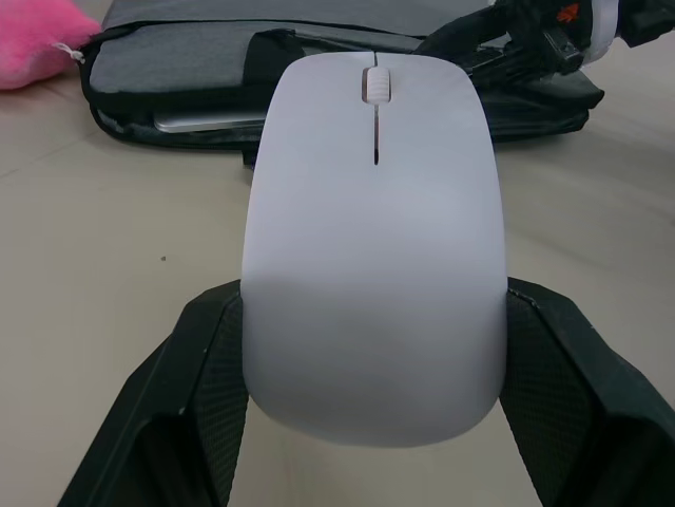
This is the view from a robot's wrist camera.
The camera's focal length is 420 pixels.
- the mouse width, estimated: 55 mm
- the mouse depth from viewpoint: 82 mm
